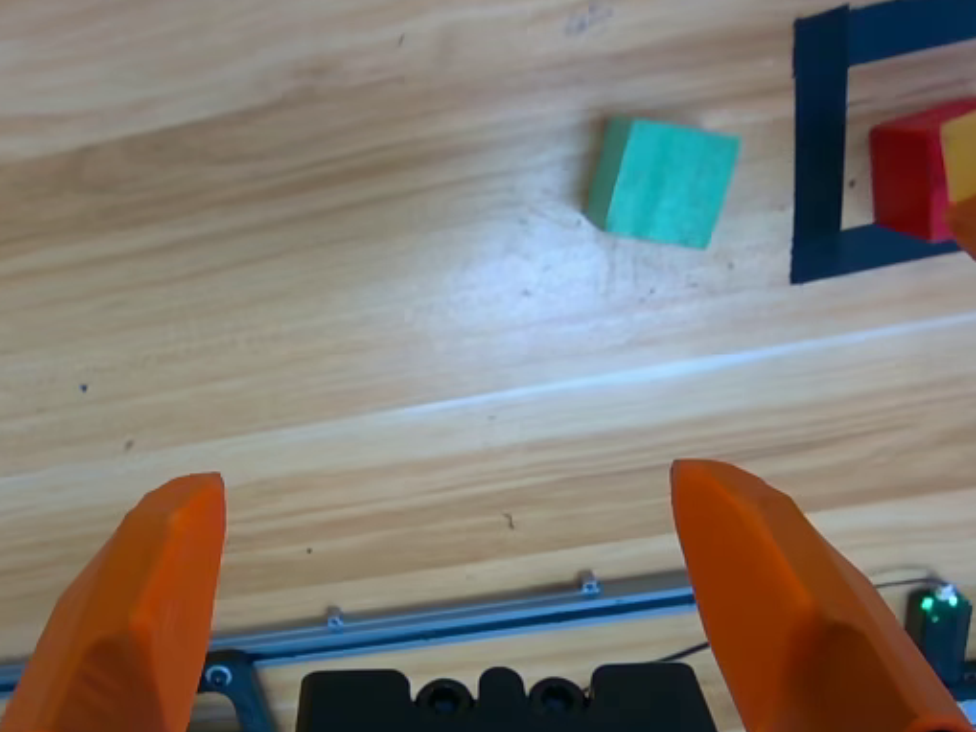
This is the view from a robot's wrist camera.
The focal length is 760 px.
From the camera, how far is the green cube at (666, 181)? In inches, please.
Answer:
10.7 inches.
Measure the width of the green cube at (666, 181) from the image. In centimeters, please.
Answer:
5.5 centimeters.
